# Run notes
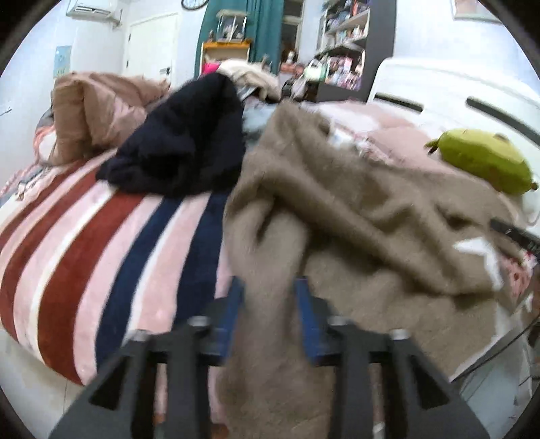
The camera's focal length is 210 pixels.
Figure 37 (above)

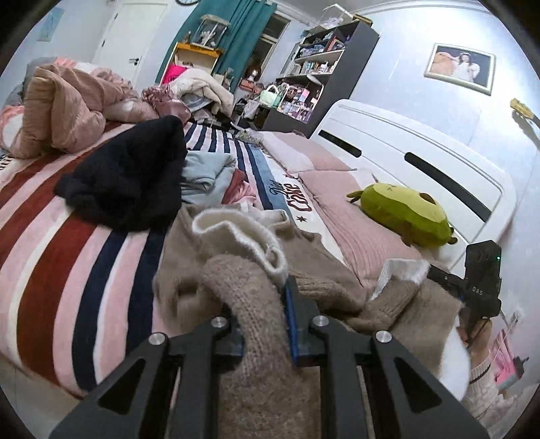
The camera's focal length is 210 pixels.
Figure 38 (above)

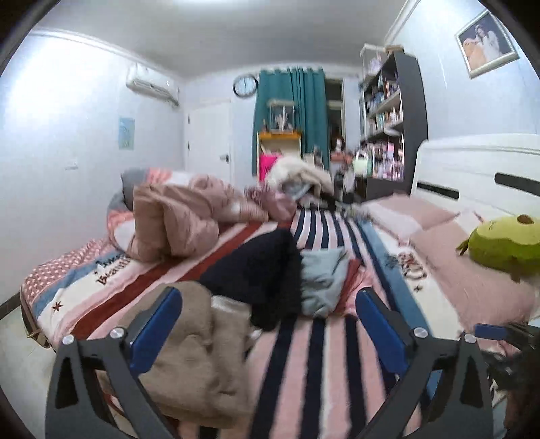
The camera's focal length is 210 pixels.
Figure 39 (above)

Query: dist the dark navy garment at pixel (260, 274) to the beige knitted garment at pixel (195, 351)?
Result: 22 cm
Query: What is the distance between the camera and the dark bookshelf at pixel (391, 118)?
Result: 154 cm
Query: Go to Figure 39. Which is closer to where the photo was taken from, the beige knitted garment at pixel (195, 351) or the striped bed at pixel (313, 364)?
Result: The beige knitted garment
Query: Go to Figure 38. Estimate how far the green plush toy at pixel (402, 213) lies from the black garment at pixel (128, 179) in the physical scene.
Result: 72 cm
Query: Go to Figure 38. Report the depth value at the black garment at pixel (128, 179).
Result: 29 cm
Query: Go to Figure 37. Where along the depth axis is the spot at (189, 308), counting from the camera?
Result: 15 cm
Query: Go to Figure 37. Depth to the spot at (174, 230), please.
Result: 22 cm
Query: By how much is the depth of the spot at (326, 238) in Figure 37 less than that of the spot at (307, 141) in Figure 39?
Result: 266 cm
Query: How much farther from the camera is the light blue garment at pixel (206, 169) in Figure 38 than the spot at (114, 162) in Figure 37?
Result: 14 cm
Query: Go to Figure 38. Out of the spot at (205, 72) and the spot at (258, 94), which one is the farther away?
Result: The spot at (258, 94)
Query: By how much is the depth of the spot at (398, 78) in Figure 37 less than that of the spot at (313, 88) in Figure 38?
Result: 99 cm
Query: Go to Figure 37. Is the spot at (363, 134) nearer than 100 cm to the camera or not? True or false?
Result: True
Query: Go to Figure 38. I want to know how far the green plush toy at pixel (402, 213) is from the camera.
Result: 56 cm
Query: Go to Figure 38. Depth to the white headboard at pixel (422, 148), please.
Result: 75 cm
